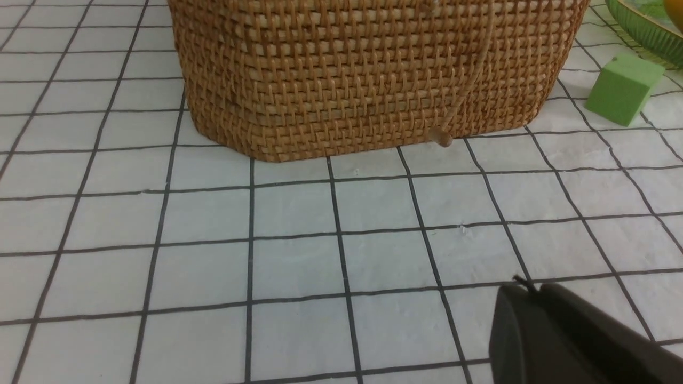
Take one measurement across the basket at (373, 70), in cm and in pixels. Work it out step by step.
Physical size ≈ 23.8 cm
Edge pixels: (184, 81), (554, 81)
Size in pixels = 554 - 184 = 370 px
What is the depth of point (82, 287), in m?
0.232
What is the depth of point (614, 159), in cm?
32.4
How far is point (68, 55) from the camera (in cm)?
37.2
